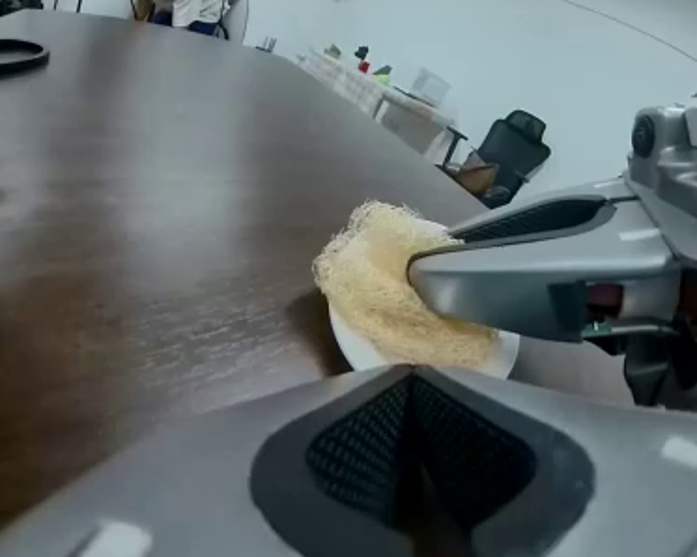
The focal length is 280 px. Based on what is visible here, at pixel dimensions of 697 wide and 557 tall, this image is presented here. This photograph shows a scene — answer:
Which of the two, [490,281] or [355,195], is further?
[355,195]

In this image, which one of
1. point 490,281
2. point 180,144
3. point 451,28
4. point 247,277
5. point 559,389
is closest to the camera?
point 490,281

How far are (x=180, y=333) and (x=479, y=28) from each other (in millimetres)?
2881

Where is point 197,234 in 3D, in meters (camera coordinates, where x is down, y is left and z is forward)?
(-0.022, 0.086, 0.155)

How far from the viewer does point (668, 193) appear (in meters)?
0.056

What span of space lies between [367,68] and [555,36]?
1486 millimetres

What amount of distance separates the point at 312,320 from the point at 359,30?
3925 millimetres

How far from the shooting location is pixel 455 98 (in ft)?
6.573

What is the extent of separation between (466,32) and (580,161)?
1.558 metres

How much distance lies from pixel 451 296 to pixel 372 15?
3890 millimetres

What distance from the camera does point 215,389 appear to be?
106mm

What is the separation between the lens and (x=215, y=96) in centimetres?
31.0

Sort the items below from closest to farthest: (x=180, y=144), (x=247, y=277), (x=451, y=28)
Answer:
(x=247, y=277) < (x=180, y=144) < (x=451, y=28)

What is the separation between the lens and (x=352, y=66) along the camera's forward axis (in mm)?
1686

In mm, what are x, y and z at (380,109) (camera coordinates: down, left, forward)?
(-1750, -282, 2596)

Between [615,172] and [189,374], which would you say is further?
[615,172]

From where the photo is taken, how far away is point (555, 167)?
1550 mm

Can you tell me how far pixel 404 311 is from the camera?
125mm

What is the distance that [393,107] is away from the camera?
8.190 ft

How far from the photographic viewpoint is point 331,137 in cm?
35.4

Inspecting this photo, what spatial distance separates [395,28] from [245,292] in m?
3.456

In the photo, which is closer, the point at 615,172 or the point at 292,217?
the point at 292,217

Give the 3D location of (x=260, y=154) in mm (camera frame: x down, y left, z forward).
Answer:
(-112, 85, 247)
